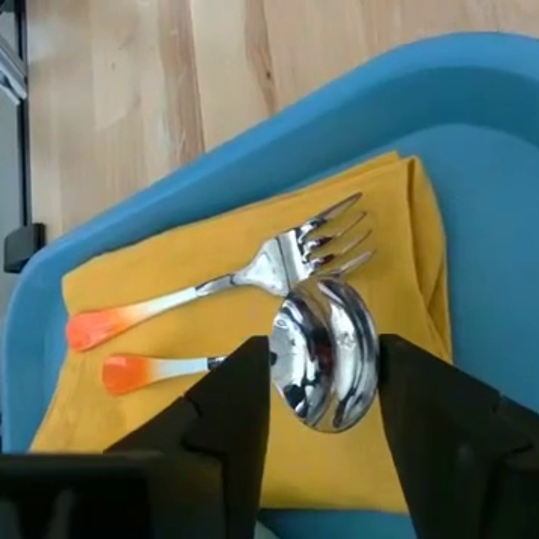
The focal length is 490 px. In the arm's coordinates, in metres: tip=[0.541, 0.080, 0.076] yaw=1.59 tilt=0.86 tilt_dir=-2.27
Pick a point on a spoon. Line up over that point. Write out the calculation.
Spoon: at (323, 340)
Where the gripper would land: (321, 353)
Offset right in the image ≈ 0.001 m
Offset up in the image ≈ 0.003 m
Image right, in the arm's axes = (cos(yaw), sin(yaw)) = (cos(1.59), sin(1.59)) = (-0.019, 1.000)
Image up, in the arm's axes = (-sin(yaw), cos(yaw)) = (-1.000, -0.019)
Move = offset right × image right + offset up × image up = 0.001 × (-0.019, 1.000) + 0.003 × (-1.000, -0.019) = (-0.003, 0.001) m
Goal = tip + move = (0.541, 0.080) + (-0.003, 0.001) = (0.538, 0.081) m
Length of the move = √((-0.003)² + 0.001²) = 0.003 m
Lined up before the move (within 0.02 m)? 0.003 < 0.02, so yes
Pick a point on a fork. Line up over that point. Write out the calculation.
Fork: at (293, 257)
Where the gripper would land: (321, 353)
Offset right in the image ≈ -0.049 m
Offset up in the image ≈ 0.035 m
Image right, in the arm's axes = (cos(yaw), sin(yaw)) = (cos(1.59), sin(1.59)) = (-0.019, 1.000)
Image up, in the arm's axes = (-sin(yaw), cos(yaw)) = (-1.000, -0.019)
Move = offset right × image right + offset up × image up = -0.049 × (-0.019, 1.000) + 0.035 × (-1.000, -0.019) = (-0.034, -0.050) m
Goal = tip + move = (0.541, 0.080) + (-0.034, -0.050) = (0.507, 0.030) m
Length of the move = √((-0.034)² + (-0.050)²) = 0.060 m
Lined up before the move (within 0.02 m)? 0.060 ≥ 0.02, so no
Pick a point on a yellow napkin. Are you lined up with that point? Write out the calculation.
Yellow napkin: at (329, 471)
Where the gripper would land: (321, 353)
Offset right in the image ≈ -0.039 m
Offset up in the image ≈ -0.041 m
Image right, in the arm's axes = (cos(yaw), sin(yaw)) = (cos(1.59), sin(1.59)) = (-0.019, 1.000)
Image up, in the arm's axes = (-sin(yaw), cos(yaw)) = (-1.000, -0.019)
Move = offset right × image right + offset up × image up = -0.039 × (-0.019, 1.000) + (-0.041) × (-1.000, -0.019) = (0.042, -0.038) m
Goal = tip + move = (0.541, 0.080) + (0.042, -0.038) = (0.583, 0.042) m
Length of the move = √(0.042² + (-0.038)²) = 0.057 m
Lined up (within 0.02 m)? 0.057 ≥ 0.02, so no
